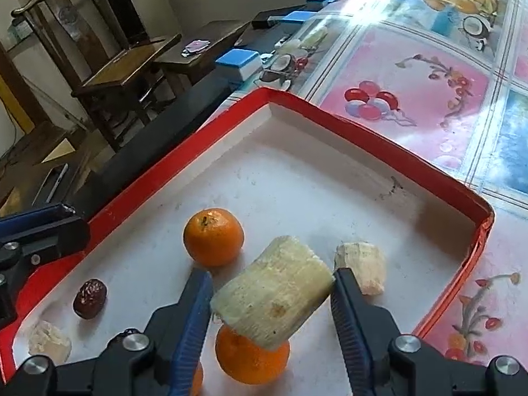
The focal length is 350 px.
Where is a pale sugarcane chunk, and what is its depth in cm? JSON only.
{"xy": [265, 304], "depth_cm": 10.3}
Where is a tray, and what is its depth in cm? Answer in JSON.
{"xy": [290, 167], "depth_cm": 24.9}
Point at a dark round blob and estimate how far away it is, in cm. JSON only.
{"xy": [91, 297], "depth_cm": 20.1}
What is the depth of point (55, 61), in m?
1.233
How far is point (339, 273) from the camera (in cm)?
11.2
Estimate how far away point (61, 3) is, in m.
1.208
